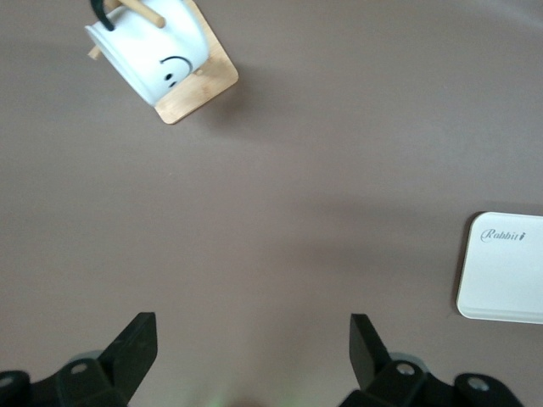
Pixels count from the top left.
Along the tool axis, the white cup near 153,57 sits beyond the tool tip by 174 millimeters.
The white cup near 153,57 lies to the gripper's left.
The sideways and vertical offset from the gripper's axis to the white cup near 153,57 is 108 millimeters left and 195 millimeters up.
